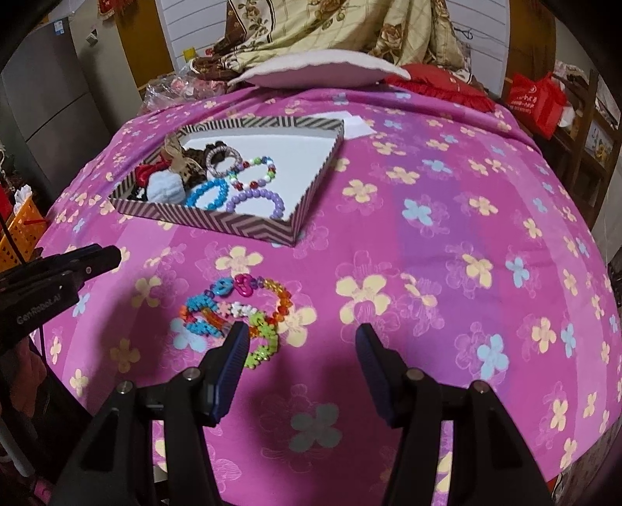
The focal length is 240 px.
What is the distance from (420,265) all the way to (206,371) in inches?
7.53

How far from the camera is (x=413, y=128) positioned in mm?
357

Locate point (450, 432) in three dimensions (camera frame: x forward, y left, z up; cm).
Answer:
(11.7, -11.1, -12.2)

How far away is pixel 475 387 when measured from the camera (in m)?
0.061

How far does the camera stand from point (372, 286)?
0.192m

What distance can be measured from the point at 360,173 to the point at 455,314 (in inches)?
8.02

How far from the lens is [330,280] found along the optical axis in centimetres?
20.1

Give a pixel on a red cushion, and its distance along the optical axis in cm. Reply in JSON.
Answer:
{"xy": [439, 84], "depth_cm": 42.4}

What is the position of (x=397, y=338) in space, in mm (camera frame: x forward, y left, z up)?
(165, -74, -55)

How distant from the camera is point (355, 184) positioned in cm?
26.9

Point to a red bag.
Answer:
(535,101)

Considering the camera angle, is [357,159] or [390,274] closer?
[390,274]

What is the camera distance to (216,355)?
89 millimetres

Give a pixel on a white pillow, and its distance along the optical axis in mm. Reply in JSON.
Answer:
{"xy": [319, 68], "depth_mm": 404}

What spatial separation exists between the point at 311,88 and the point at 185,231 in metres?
0.501

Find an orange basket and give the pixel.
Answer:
(20, 238)

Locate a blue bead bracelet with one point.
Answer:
(208,195)

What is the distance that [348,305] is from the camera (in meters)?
0.185

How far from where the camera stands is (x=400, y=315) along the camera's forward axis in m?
0.175

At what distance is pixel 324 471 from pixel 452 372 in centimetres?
11.9

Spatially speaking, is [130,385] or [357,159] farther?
[357,159]

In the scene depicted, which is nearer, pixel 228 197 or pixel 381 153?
pixel 228 197

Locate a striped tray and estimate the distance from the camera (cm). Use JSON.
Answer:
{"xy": [218, 224], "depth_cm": 23.2}
